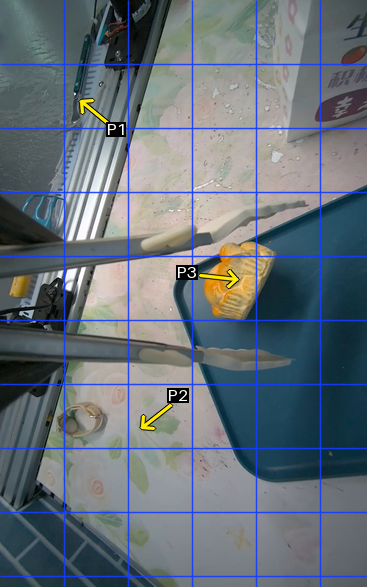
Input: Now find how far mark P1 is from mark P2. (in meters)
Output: 0.597 m
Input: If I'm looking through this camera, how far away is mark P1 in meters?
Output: 0.401 m
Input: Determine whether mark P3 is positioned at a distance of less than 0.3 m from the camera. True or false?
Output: true
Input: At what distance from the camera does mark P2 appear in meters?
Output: 0.309 m
